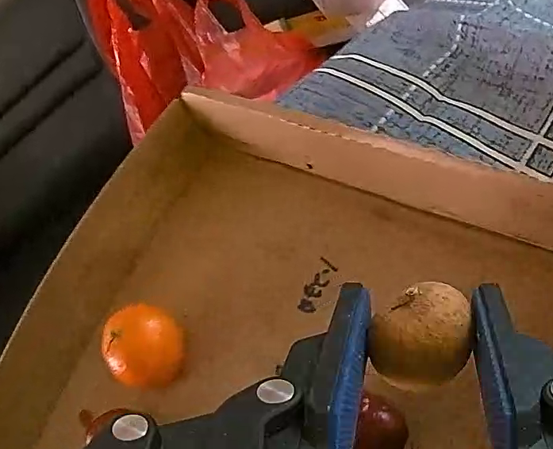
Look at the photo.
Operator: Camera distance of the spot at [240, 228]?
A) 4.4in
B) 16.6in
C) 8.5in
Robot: C
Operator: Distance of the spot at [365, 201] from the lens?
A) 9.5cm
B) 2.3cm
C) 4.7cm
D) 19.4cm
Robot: D
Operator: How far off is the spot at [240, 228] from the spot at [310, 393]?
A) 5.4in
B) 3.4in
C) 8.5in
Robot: A
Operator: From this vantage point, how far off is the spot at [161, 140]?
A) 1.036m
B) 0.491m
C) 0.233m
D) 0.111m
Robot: C
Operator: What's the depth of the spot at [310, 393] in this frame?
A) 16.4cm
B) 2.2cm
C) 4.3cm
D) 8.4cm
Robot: D
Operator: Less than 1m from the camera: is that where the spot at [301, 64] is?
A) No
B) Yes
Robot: B
